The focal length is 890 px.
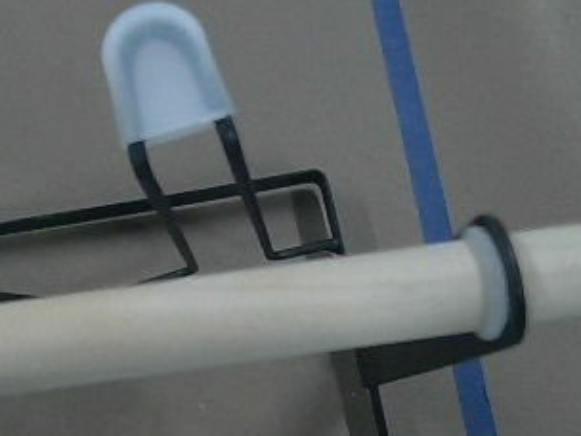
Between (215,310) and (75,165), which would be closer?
(215,310)

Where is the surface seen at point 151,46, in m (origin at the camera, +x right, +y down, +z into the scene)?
(-0.025, -0.030, 0.158)

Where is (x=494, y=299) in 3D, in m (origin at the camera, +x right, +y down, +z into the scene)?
(0.029, 0.012, 0.131)

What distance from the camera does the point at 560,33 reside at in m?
0.340

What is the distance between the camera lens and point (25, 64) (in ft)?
1.069

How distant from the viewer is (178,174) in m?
0.319

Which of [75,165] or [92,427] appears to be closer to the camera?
[92,427]

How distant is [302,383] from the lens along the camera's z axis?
0.993 ft

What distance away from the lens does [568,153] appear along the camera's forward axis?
0.329m

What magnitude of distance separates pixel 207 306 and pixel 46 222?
19.4cm

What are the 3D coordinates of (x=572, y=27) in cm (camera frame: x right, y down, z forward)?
(10.2, -6.9, 34.1)

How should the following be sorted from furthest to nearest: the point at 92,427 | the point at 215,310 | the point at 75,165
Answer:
the point at 75,165 → the point at 92,427 → the point at 215,310

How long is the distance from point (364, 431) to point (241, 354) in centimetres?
18.1

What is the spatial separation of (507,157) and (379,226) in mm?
52

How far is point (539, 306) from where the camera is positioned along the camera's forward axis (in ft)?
0.436

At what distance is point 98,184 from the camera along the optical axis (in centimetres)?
31.6

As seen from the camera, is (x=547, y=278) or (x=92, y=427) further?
(x=92, y=427)

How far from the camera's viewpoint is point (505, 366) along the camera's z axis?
30.9 centimetres

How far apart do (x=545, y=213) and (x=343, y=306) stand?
211 mm

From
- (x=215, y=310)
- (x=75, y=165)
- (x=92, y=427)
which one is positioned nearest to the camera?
(x=215, y=310)

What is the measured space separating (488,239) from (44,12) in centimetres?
24.5

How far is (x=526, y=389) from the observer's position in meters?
0.308
